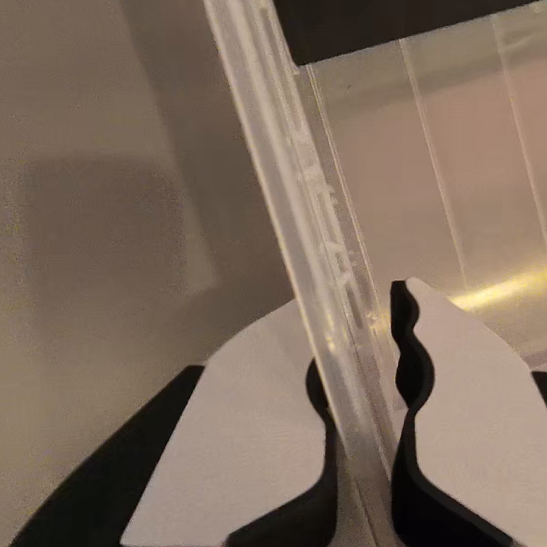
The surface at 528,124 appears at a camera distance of 0.167 meters.
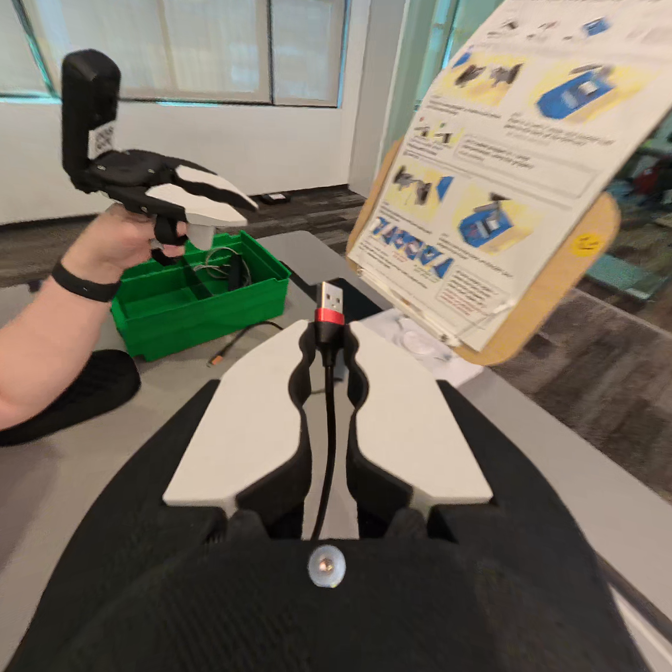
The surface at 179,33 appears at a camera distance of 2.237 meters.
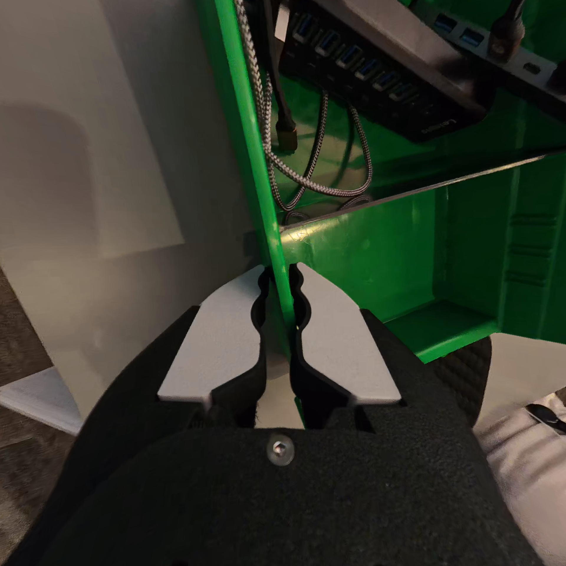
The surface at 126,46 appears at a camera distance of 0.130 meters.
